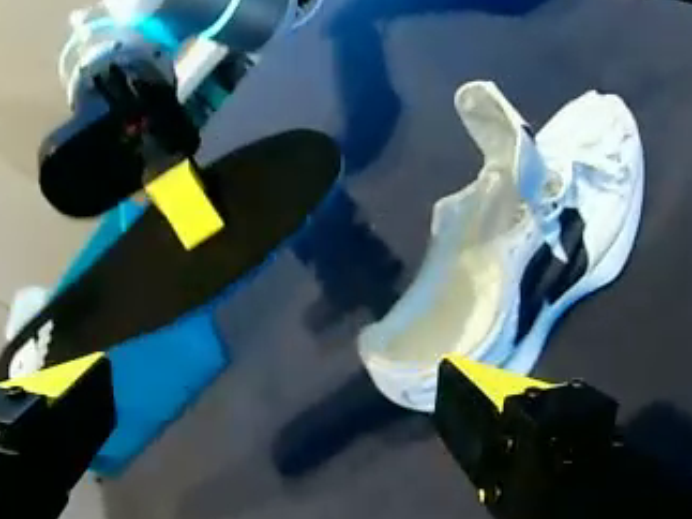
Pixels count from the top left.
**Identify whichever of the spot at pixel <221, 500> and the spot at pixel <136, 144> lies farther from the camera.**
the spot at pixel <221, 500>

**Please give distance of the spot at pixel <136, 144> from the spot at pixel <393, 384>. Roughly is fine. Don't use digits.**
nine inches

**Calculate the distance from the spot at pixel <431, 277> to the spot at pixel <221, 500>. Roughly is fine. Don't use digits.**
thirteen inches

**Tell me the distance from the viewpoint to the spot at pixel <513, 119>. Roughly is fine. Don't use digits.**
nine inches

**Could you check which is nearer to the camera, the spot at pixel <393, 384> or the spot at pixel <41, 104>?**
the spot at pixel <393, 384>

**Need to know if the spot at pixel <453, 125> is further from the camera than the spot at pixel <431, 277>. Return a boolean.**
true

